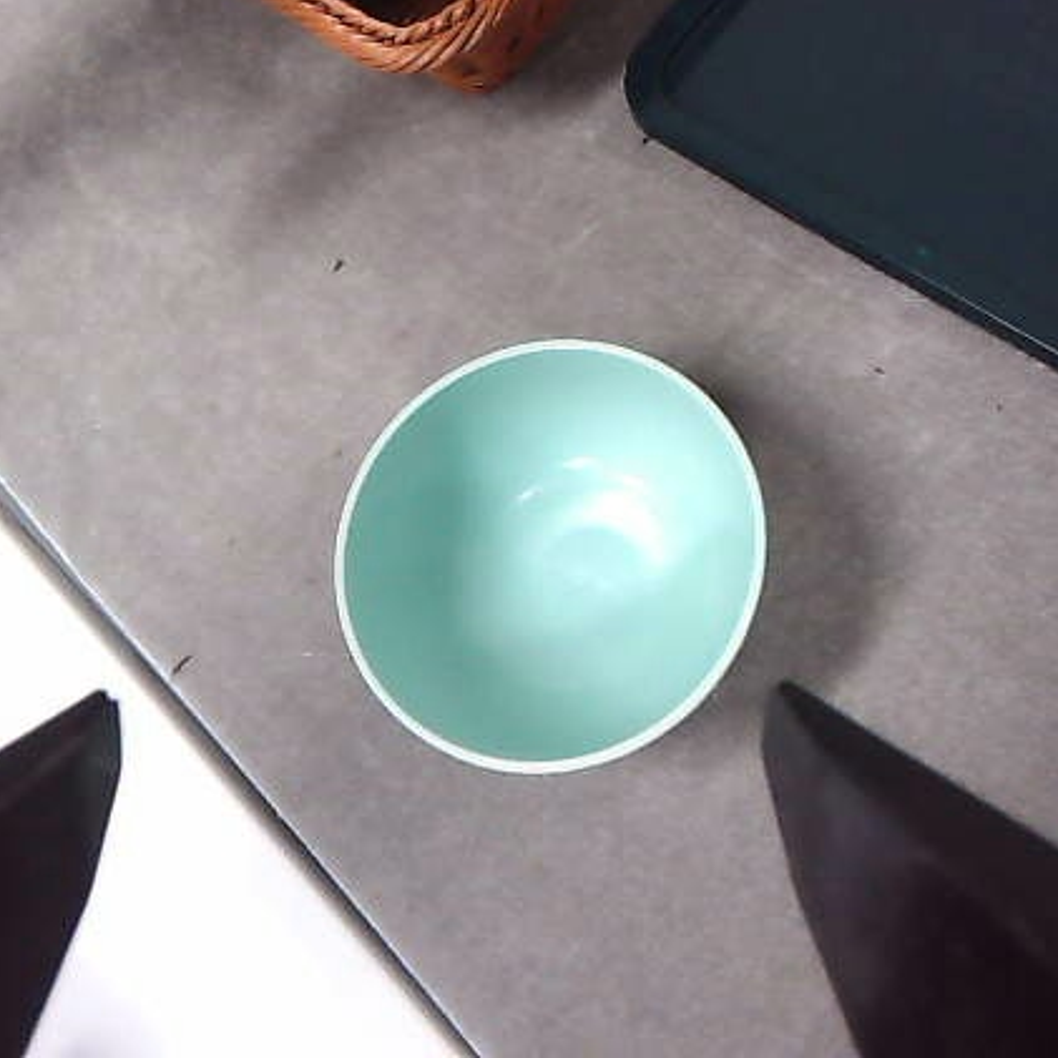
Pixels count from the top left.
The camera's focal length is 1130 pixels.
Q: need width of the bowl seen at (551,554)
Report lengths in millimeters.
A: About 117 mm.
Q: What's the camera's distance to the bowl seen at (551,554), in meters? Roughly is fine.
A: About 0.36 m.
